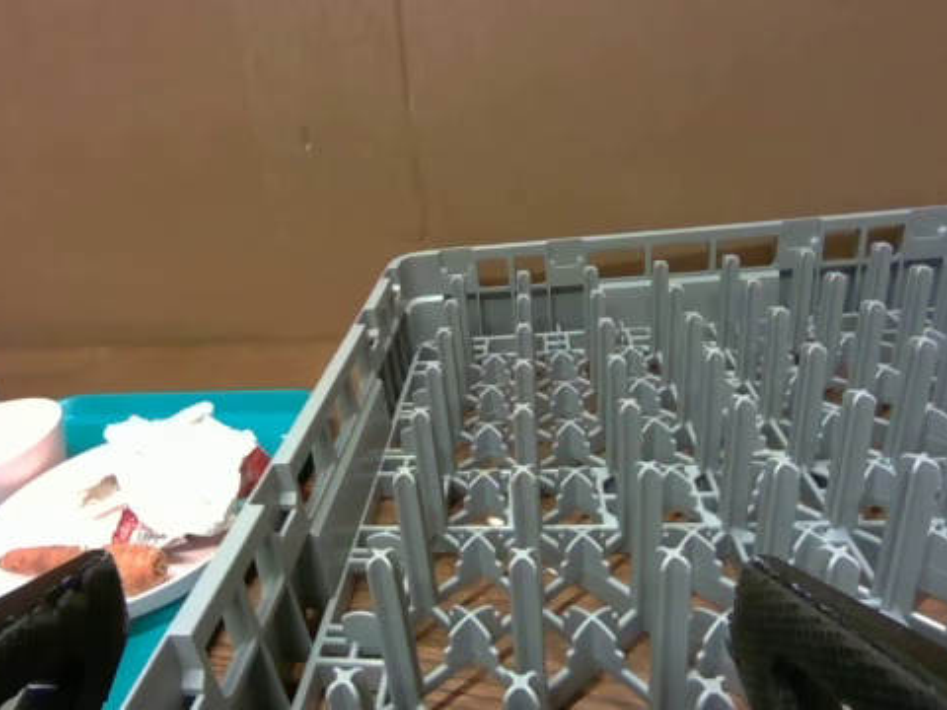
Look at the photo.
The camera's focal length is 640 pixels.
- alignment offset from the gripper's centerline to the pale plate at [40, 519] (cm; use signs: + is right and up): -26.4, -21.2
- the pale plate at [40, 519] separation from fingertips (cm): 43.4
